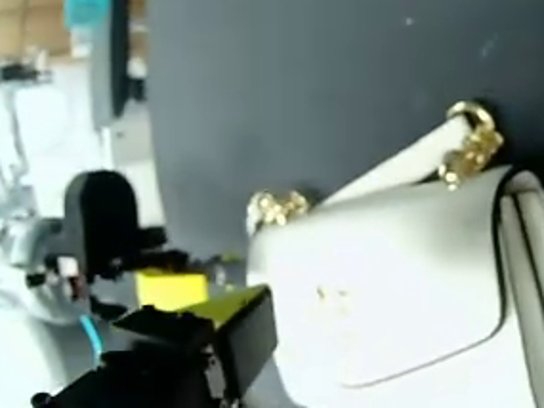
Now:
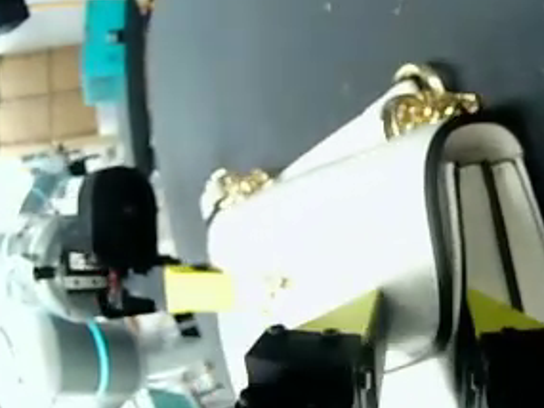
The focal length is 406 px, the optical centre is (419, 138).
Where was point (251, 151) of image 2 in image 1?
[286, 126]
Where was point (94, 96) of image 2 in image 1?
[73, 20]
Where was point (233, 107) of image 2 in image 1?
[267, 78]
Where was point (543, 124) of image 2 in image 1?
out of view
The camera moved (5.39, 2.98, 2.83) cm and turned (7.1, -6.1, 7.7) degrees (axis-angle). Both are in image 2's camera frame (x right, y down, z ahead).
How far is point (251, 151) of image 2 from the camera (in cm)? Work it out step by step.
Match in image 1: (286, 126)
Lens distortion: too large to triangulate
Estimated depth ~ 27.4 cm
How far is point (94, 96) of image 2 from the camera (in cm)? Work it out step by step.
Match in image 1: (73, 20)
Lens distortion: too large to triangulate
Estimated depth ~ 116.7 cm
